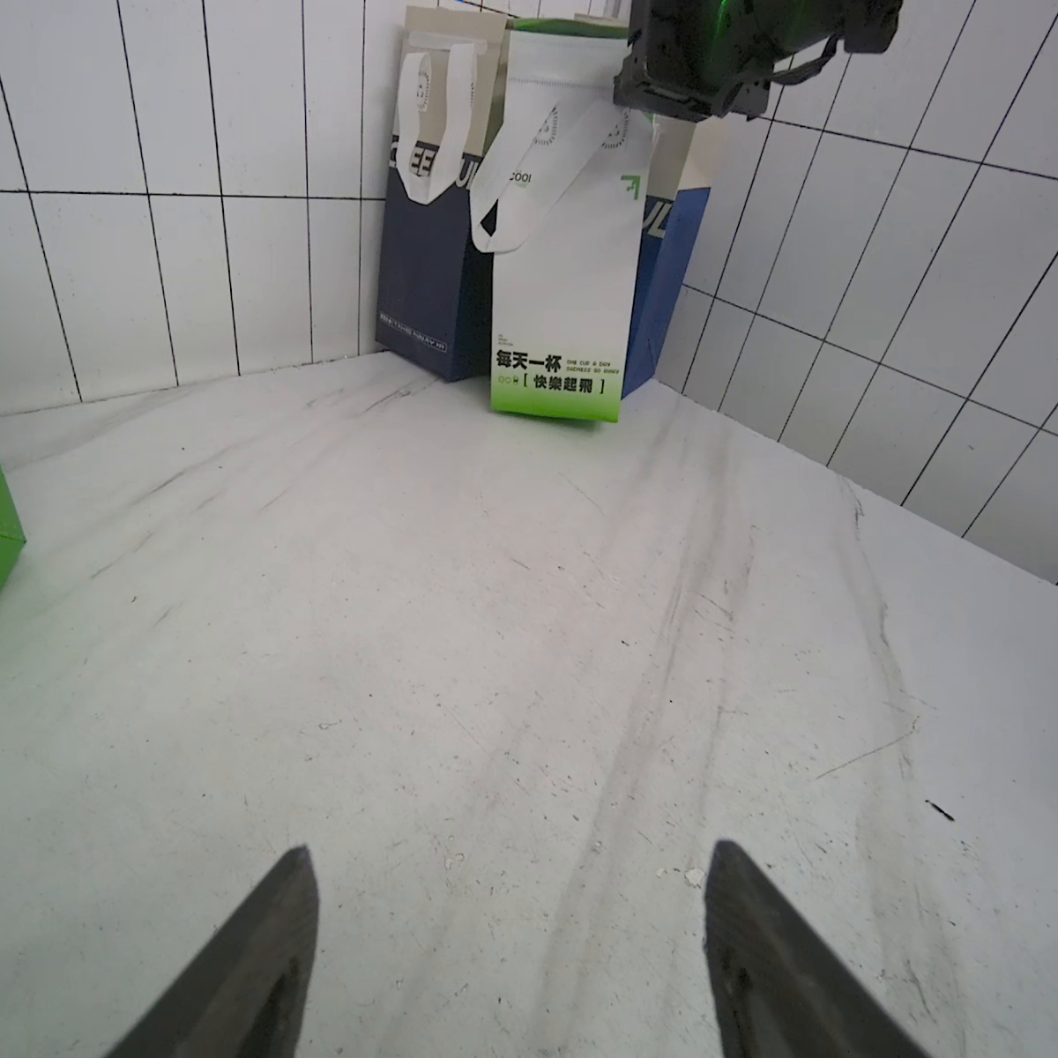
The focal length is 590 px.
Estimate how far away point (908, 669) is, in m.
0.38
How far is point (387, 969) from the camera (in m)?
0.21
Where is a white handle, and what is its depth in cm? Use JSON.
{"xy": [603, 115], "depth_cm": 43.3}
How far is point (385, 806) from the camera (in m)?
0.25
